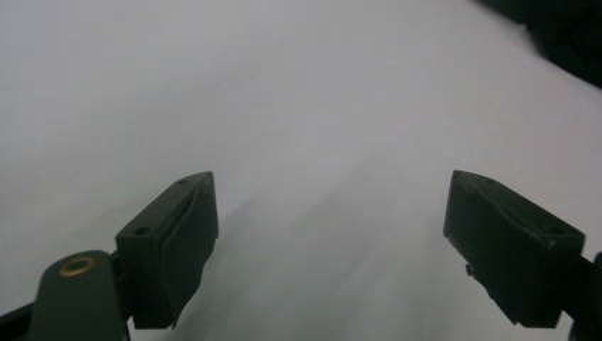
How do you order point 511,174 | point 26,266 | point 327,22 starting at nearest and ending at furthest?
1. point 26,266
2. point 511,174
3. point 327,22

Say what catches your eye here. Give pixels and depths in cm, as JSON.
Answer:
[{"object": "garment", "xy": [568, 43], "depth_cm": 19.5}]

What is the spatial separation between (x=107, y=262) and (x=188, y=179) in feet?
0.103

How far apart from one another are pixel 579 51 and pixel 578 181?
95 mm

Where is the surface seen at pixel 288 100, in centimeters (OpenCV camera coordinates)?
(-0.6, -3.5, 15.1)

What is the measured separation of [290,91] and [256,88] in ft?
0.055

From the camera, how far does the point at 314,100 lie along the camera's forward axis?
0.154 metres

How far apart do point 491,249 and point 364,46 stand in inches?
5.44

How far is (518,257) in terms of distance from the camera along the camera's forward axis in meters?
0.067

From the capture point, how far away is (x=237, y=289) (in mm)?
108

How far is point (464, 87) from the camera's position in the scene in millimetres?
176

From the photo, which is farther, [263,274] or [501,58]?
[501,58]

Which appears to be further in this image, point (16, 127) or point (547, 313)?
point (16, 127)

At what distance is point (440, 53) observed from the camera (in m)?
0.186

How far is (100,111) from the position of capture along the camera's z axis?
132 millimetres

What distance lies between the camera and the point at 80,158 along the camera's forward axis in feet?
0.397

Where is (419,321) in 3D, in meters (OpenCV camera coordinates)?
(0.043, 0.055, 0.112)

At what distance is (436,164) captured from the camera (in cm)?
14.7
